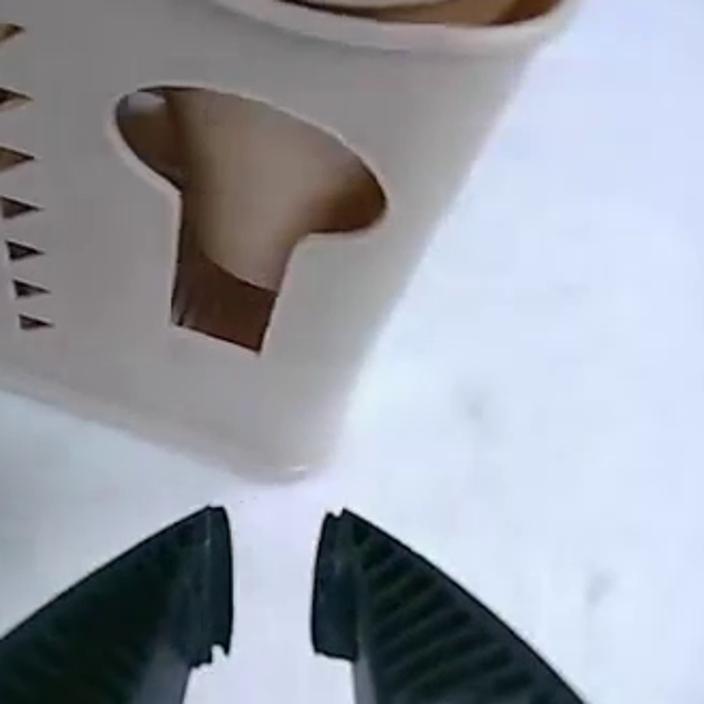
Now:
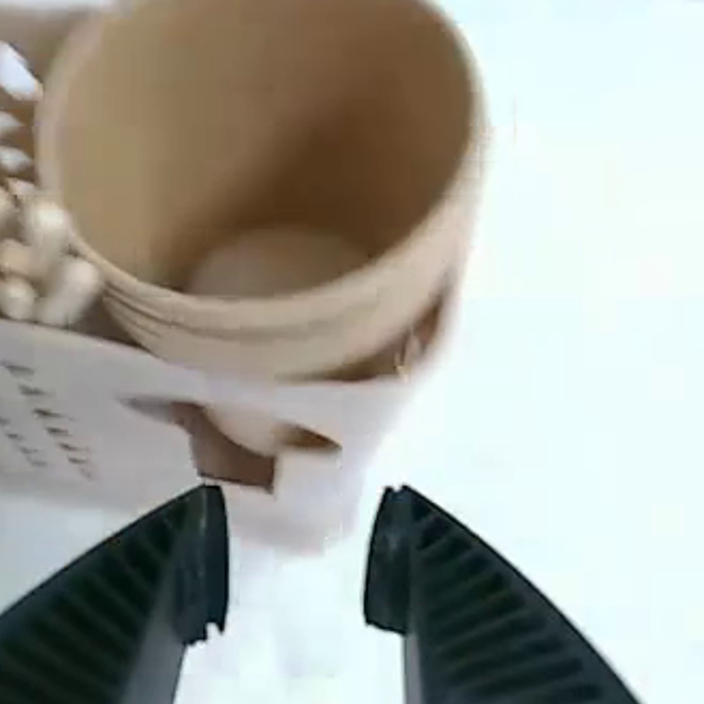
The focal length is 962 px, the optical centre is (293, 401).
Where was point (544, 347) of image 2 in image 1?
[552, 277]
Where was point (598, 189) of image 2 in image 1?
[618, 136]
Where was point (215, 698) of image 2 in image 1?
hidden
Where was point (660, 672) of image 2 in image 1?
[657, 630]
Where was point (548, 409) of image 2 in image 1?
[553, 338]
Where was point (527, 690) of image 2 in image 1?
on the gripper
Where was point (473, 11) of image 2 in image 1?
out of view
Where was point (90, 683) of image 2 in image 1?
on the gripper
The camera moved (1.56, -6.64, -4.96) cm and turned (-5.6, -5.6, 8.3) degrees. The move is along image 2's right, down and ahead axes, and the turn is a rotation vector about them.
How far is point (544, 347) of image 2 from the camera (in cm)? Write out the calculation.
In image 1: (552, 277)
Lens distortion: small
Without the rotation = (552, 277) rotated by (5.6, 5.6, -8.3) degrees = (633, 129)
Disparity in y = 129 - 347 = -218 px
Pixels from centre = 129 - 401 = -272 px
Depth = (focal length * move down - pixels from centre * move ahead) / disparity = (962 * (-6.64) - (-272) * (-4.96)) / (-218) = (-6387.68 - 1349.12) / (-218) = -7736.8 / (-218) = 35.5 cm
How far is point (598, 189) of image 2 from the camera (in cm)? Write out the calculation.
In image 1: (618, 136)
Lens distortion: small
Without the rotation = (618, 136) rotated by (5.6, 5.6, -8.3) degrees = (688, -36)
Disparity in y = -36 - 189 = -225 px
Pixels from centre = -36 - 401 = -437 px
Depth = (focal length * move down - pixels from centre * move ahead) / disparity = (962 * (-6.64) - (-437) * (-4.96)) / (-225) = (-6387.68 - 2167.52) / (-225) = -8555.2 / (-225) = 38.0 cm
